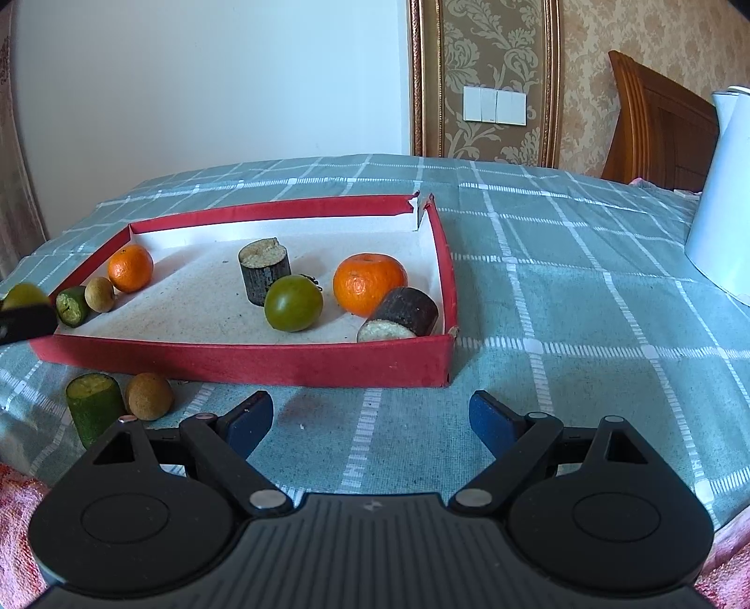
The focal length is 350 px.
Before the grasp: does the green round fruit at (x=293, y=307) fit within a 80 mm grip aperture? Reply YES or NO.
YES
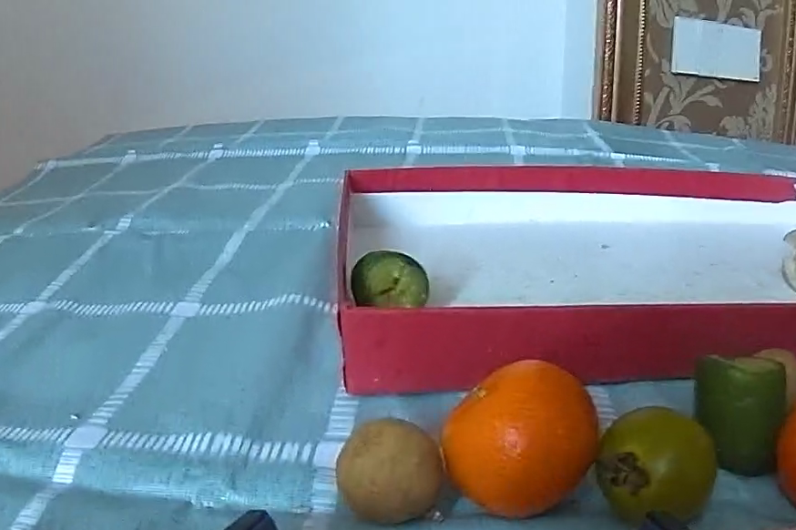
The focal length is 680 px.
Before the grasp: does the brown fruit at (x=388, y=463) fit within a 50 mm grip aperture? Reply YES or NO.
YES
